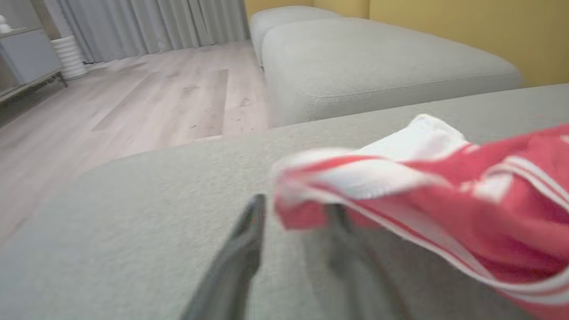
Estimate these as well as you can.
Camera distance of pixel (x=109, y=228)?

0.214 meters

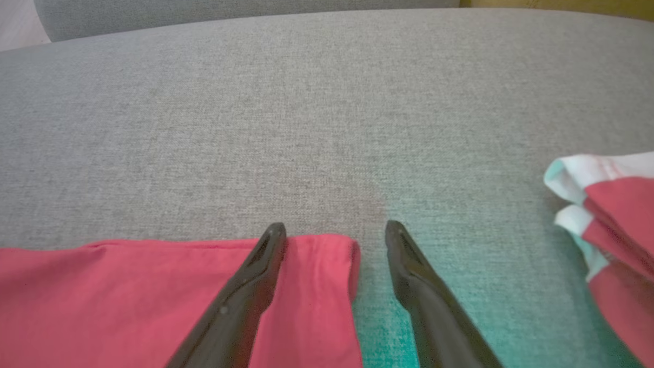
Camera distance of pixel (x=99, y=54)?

0.185 meters

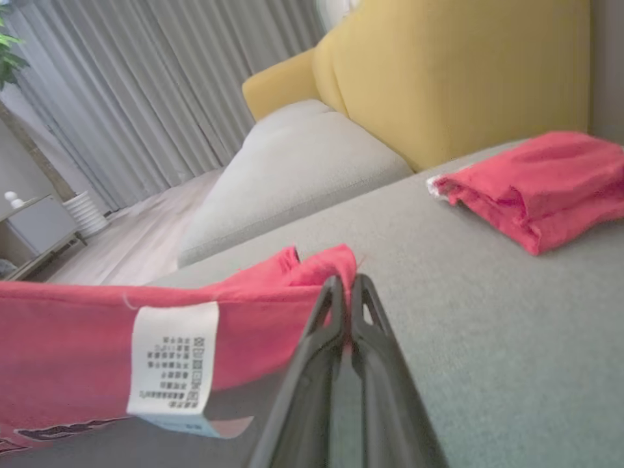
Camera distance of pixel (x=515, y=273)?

0.216 meters

